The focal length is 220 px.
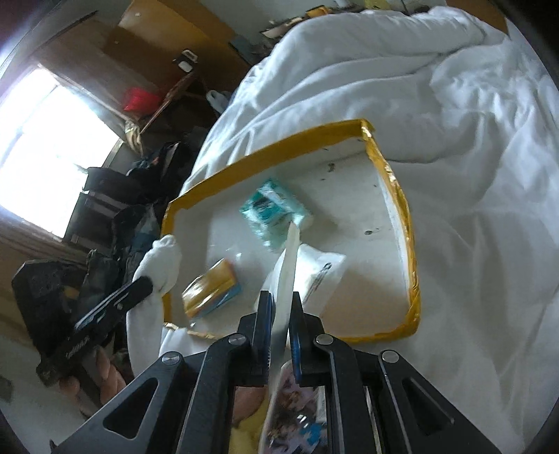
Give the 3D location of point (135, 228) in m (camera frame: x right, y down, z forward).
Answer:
(-0.926, -0.078, 1.185)

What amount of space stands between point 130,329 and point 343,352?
186mm

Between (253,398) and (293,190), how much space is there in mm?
212

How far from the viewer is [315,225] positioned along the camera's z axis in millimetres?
209

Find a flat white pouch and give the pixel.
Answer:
(290,262)

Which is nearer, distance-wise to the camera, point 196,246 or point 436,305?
point 436,305

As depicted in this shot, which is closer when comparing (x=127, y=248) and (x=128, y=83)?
(x=127, y=248)

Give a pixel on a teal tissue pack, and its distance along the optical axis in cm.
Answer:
(271, 213), 21.8 cm

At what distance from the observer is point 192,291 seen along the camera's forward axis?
234 millimetres

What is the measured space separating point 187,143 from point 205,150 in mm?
1558

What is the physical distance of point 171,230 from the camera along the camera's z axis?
29.2 centimetres

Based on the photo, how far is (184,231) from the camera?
1.001 ft

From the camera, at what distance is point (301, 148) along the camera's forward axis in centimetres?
21.3

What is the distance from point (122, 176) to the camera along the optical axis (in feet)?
3.46

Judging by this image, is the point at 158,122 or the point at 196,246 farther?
the point at 158,122

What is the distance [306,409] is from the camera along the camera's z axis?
4.31 inches

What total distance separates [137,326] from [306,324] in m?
0.16

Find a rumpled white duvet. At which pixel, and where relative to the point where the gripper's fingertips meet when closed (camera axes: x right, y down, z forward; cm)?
(437, 105), offset (29.4, -28.5, 12.0)

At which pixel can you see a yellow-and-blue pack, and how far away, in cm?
[211,288], 22.3 cm

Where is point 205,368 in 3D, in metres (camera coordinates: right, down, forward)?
(-0.024, 0.044, 0.061)

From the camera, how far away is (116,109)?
1.23 metres
